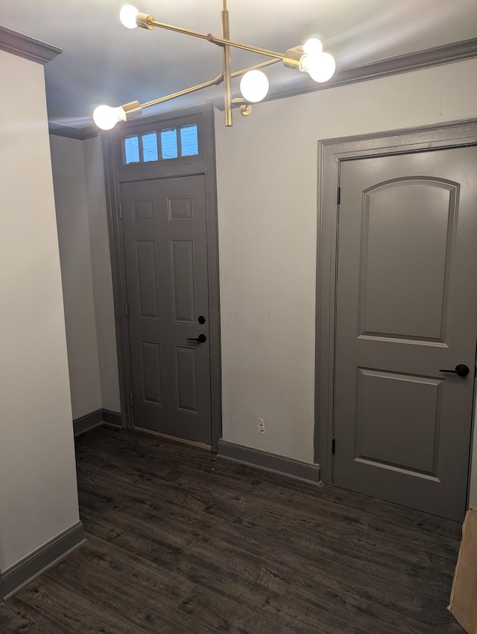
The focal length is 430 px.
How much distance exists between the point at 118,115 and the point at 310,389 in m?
1.99

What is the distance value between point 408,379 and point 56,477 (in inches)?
80.8

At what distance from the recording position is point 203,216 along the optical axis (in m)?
3.12

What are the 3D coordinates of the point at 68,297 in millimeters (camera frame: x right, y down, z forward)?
(-1443, -162, 3631)

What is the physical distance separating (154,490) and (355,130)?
2610 mm

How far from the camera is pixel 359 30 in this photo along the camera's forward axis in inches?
78.1

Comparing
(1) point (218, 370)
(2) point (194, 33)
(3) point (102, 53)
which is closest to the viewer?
(2) point (194, 33)

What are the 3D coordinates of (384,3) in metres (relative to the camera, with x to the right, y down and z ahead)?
(0.60, -1.29, 1.75)

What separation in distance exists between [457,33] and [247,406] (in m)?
2.50

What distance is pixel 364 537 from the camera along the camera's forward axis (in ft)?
7.89

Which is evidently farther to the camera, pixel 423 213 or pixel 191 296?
pixel 191 296

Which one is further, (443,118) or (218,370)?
(218,370)

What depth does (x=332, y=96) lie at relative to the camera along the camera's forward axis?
2.52 metres

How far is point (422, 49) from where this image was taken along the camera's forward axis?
218 cm

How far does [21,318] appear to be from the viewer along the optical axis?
201 cm

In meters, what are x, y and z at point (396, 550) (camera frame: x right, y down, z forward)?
(0.85, 1.26, 2.30)

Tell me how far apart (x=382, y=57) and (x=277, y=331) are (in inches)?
66.7

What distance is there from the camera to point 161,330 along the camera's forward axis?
3514mm

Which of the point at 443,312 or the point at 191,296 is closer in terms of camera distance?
the point at 443,312

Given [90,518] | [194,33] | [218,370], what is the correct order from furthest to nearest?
[218,370], [90,518], [194,33]

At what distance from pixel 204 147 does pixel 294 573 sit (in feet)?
8.84

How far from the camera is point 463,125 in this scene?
2.20 m

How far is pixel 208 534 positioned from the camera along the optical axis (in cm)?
246
